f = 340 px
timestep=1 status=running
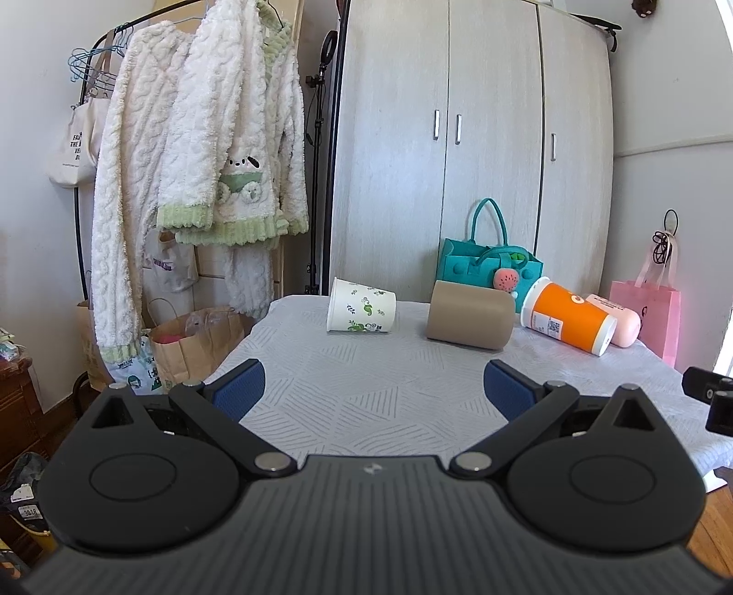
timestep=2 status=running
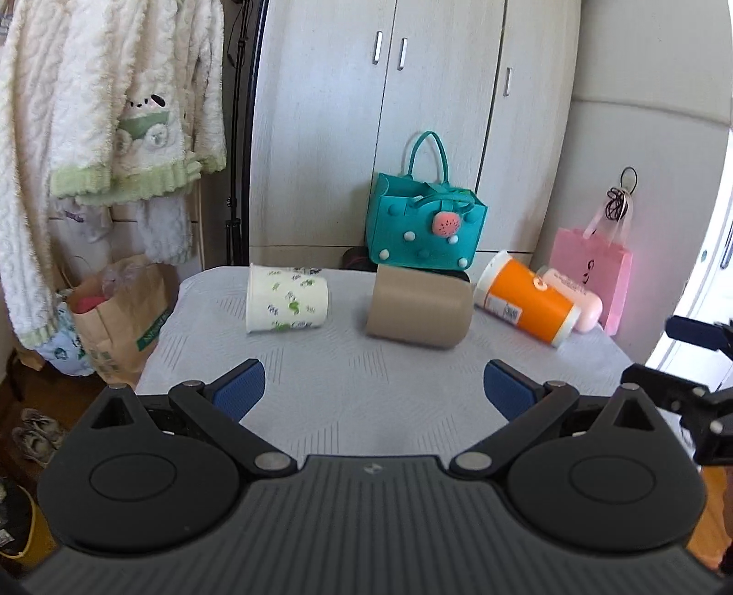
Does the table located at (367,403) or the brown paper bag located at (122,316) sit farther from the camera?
the brown paper bag
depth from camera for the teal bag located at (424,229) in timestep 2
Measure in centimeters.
approx. 83.8 centimeters
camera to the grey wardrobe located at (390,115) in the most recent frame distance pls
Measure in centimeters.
approx. 86.8 centimeters
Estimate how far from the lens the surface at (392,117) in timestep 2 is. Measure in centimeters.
approx. 87.3 centimeters
